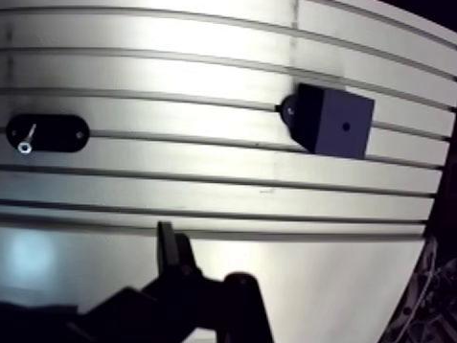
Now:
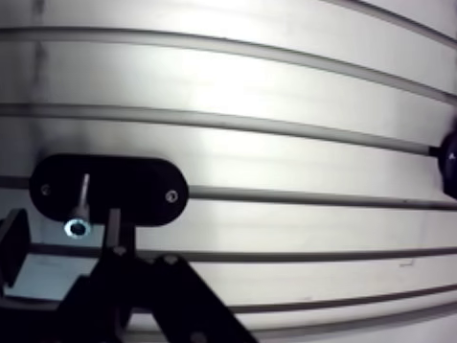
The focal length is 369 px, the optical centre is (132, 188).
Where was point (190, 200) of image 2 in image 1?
[91, 138]
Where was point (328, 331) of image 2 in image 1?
[206, 237]
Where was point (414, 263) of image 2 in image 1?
[273, 192]
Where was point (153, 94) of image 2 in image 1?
[70, 80]
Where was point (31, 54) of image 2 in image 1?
[5, 62]
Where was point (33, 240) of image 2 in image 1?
[7, 162]
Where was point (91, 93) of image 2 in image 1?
[37, 81]
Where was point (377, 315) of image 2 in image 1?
[252, 231]
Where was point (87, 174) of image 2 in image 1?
[35, 124]
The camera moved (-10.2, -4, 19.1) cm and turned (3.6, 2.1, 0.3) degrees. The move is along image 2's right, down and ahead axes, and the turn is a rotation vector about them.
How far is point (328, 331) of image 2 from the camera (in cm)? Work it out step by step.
Match in image 1: (206, 237)
Lens distortion: too large to triangulate
Estimated depth ≈ 29.2 cm
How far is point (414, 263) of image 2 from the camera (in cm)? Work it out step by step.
Match in image 1: (273, 192)
Lens distortion: too large to triangulate
Estimated depth ≈ 27.9 cm
